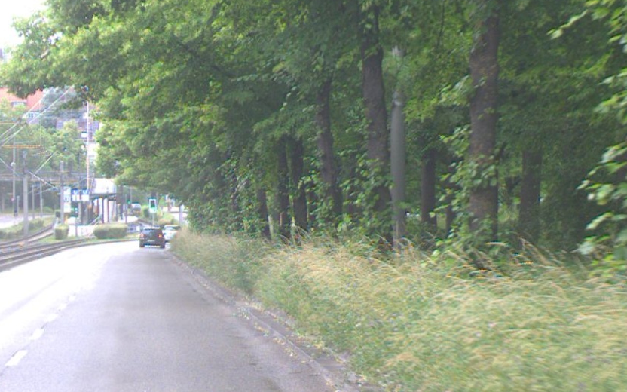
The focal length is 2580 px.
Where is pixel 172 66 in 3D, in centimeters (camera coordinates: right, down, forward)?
(-318, -290, 5838)

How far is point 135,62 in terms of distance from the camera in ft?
168

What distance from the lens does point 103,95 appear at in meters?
53.5

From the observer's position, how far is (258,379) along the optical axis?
83.0 ft

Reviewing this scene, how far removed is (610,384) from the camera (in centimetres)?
1230

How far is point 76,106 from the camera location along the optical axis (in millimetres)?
53245

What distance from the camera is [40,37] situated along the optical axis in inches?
2092

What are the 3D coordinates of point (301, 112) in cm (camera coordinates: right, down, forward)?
(-25, -167, 5215)

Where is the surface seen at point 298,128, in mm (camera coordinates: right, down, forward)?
(-289, -1333, 51476)

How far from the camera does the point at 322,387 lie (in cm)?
2395

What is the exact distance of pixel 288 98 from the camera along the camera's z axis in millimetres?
53017

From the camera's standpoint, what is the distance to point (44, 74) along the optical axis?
2077 inches
